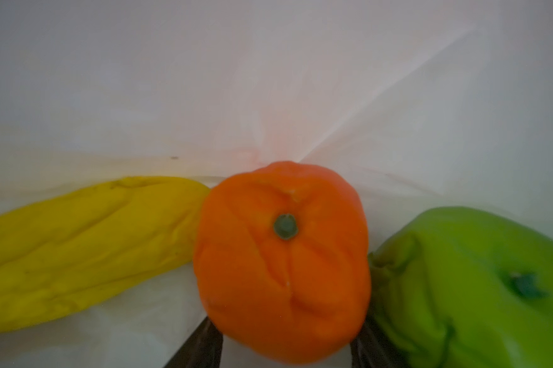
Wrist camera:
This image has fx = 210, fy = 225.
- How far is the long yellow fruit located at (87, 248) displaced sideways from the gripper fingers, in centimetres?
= 8.2 to the left
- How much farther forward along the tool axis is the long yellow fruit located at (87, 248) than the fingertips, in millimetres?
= 10
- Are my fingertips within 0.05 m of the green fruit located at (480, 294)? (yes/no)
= no
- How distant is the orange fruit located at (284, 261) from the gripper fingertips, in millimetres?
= 40
